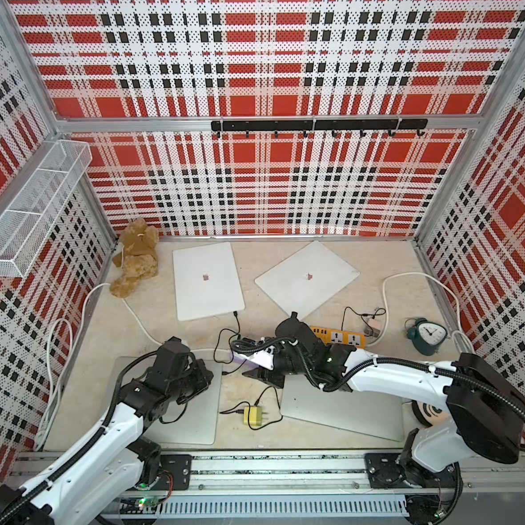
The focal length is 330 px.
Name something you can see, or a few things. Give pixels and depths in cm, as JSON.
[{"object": "black charger cable yellow adapter", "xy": [253, 415], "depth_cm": 80.9}, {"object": "black hook rail", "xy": [306, 126], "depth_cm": 89.6}, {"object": "brown teddy bear", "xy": [138, 258], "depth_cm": 97.1}]
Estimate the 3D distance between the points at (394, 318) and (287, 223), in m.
0.516
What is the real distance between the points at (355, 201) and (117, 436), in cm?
102.1
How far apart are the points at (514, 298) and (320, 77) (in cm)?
75.7
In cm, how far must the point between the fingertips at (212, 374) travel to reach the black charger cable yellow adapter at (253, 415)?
14.2
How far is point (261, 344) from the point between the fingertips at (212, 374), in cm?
17.5
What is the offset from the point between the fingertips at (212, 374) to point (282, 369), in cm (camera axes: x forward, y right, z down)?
-14.0, 16.9, -5.7
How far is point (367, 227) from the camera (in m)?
1.264
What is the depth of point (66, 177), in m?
0.795
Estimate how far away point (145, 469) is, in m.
0.648
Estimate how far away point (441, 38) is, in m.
0.773
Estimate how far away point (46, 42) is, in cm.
77.2
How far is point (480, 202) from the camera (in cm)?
94.8
